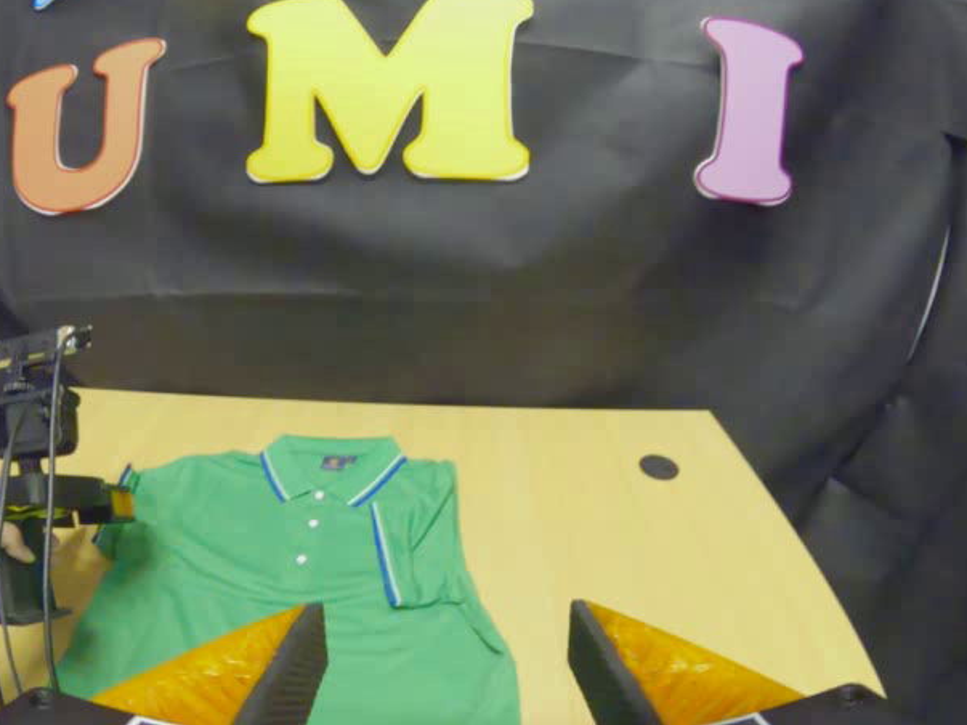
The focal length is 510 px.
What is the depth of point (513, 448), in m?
0.664
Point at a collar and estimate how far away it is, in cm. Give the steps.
Position in the image: (364, 461)
Opposite edges: (263, 469), (395, 472)
Size in pixels = sqrt((395 - 263)^2 + (472 - 469)^2) = 132 px
True size ≈ 16.1 cm
Depth = focal length * true size / size in pixels = 510 * 16.1 / 132 = 62.2 cm
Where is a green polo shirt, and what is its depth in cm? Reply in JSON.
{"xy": [315, 520], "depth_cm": 51.9}
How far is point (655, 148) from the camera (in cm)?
53.3
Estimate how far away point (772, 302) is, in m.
0.630
